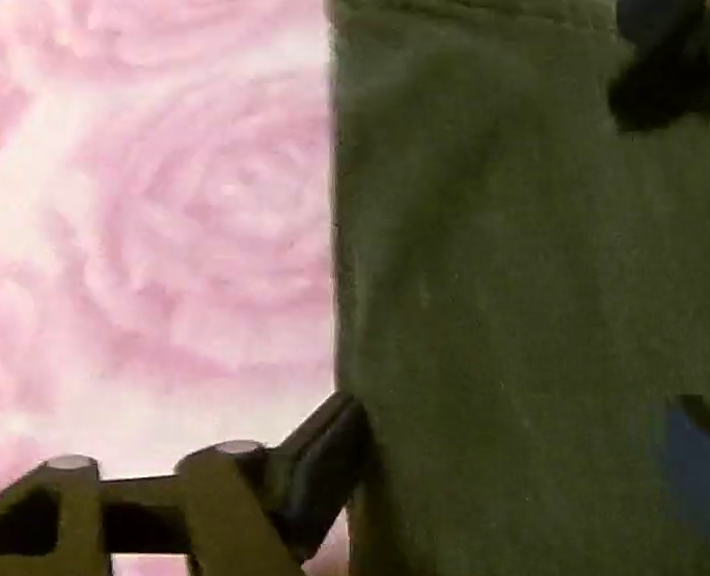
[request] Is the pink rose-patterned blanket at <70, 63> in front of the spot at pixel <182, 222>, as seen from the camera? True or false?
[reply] false
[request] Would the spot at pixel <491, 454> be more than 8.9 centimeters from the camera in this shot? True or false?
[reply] true
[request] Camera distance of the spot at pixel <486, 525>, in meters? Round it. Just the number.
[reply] 0.16
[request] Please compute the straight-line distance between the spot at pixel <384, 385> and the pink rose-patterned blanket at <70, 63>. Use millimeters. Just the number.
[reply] 205
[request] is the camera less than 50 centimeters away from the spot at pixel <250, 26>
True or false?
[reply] true
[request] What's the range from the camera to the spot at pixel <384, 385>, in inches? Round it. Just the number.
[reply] 7
